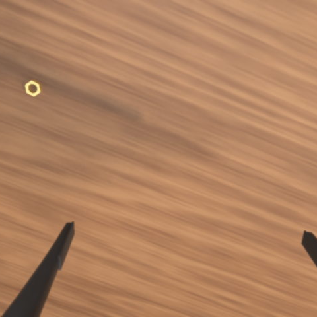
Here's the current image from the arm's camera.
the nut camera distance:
24.6 cm
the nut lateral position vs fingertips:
10.2 cm to the left
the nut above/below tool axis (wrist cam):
4.4 cm up
